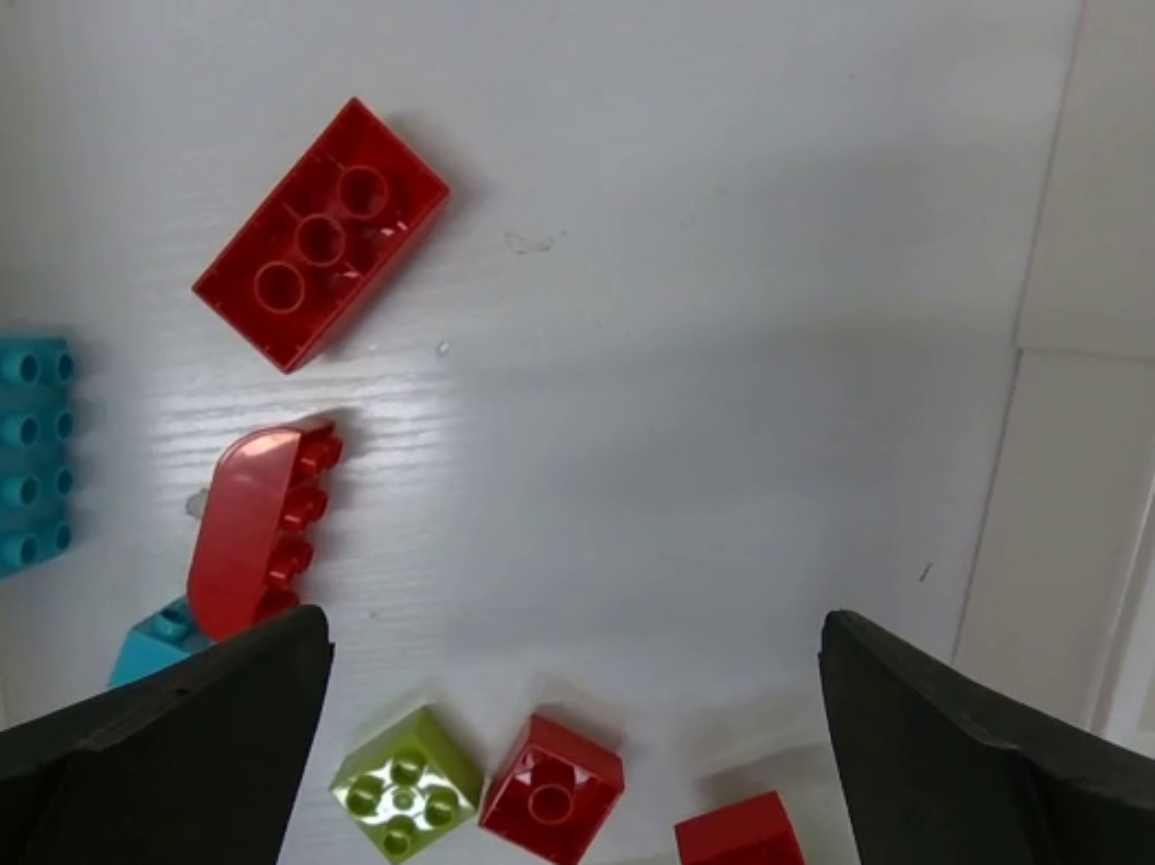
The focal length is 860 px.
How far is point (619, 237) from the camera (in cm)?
23.8
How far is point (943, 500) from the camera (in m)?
0.256
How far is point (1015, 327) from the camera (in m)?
0.246
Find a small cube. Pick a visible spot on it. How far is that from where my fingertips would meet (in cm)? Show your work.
Where the fingertips would meet: pixel (570, 630), depth ≈ 14.9 cm
Small cube: pixel (406, 787), depth ≈ 24.7 cm
Ahead = object depth − fingertip depth = 24.7 − 14.9 = 9.8 cm
Right of the fingertips ≈ -5.1 cm
Down from the fingertips ≈ 5.8 cm
Distance = √(ahead² + right² + down²) = √(9.8² + (-5.1)² + 5.8²) = 12.5 cm
